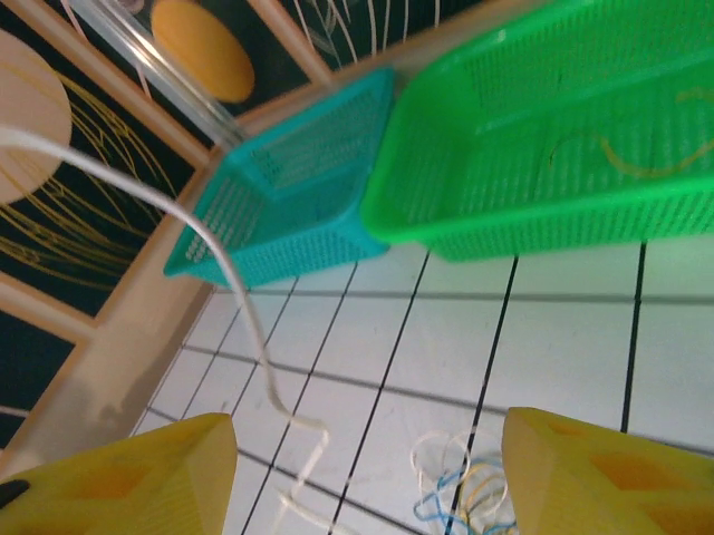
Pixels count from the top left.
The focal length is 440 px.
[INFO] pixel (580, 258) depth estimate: 365 mm
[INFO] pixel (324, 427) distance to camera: 425 mm
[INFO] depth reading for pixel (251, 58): 666 mm
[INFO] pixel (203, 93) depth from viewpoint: 767 mm
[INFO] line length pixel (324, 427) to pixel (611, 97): 430 mm
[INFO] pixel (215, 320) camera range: 668 mm
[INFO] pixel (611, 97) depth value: 432 mm
